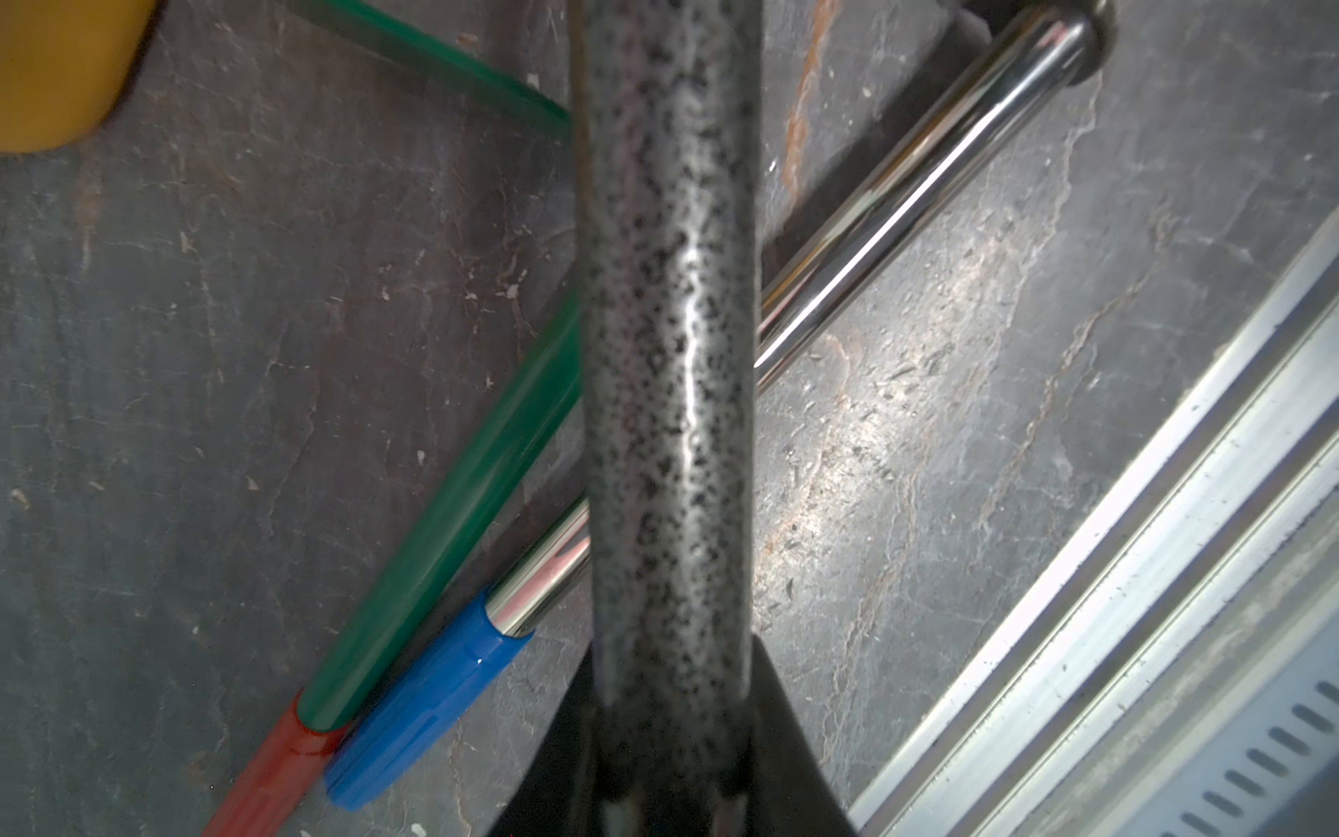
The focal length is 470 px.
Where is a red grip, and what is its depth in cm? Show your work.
Pixel: (290, 759)
Opposite edges: (250, 763), (300, 799)
Size in the image = sqrt((300 - 250)^2 + (799 - 763)^2) = 62 px
True size: about 2.5 cm
Distance = focal length * true size / size in the image = 470 * 2.5 / 62 = 19.0 cm
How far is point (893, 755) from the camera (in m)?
0.191
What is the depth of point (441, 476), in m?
0.184
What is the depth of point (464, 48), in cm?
15.5
